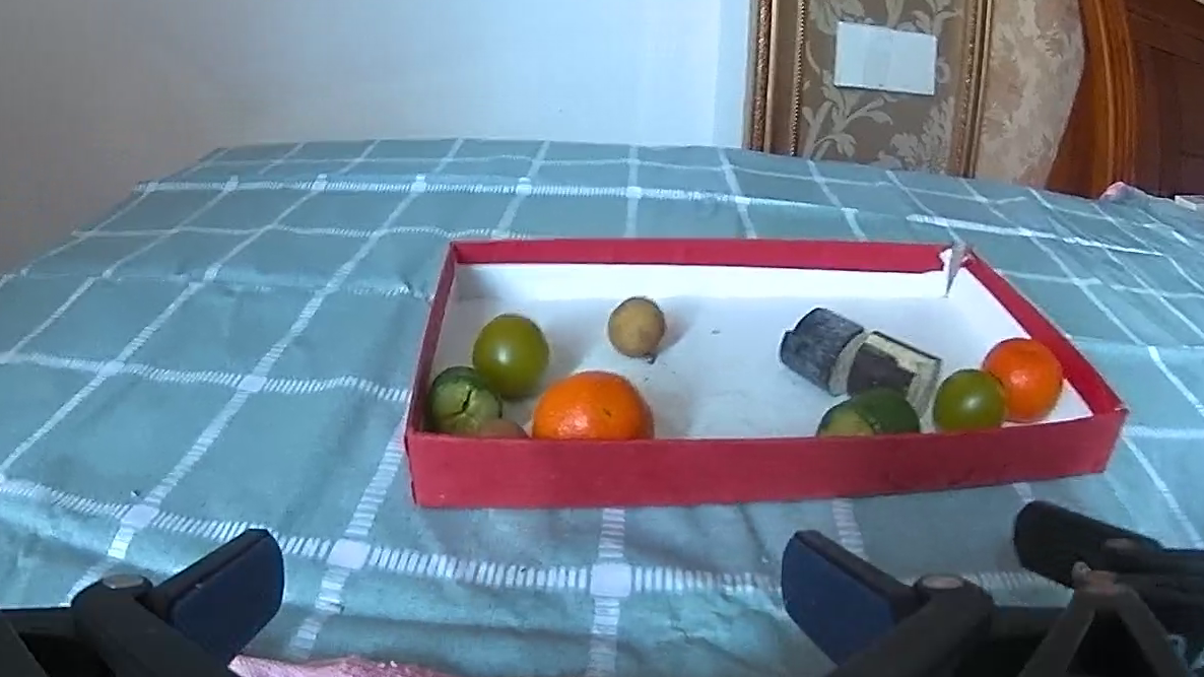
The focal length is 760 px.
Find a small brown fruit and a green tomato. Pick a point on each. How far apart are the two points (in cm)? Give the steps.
Small brown fruit: at (634, 327), depth ≈ 35.2 cm
Green tomato: at (511, 356), depth ≈ 32.3 cm
Gap in the image plane ≈ 5.8 cm
Depth gap = 35.2 − 32.3 = 2.9 cm
Straight-line distance = √(gap in the image plane² + depth gap²) = √(5.8² + 2.9²) = 6.5 cm
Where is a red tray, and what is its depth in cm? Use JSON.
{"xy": [759, 472], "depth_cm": 26.3}
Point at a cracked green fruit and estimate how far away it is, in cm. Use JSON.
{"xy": [465, 402], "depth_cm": 29.2}
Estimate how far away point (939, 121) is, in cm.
96.1
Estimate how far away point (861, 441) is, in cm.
25.4
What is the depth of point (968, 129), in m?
0.98
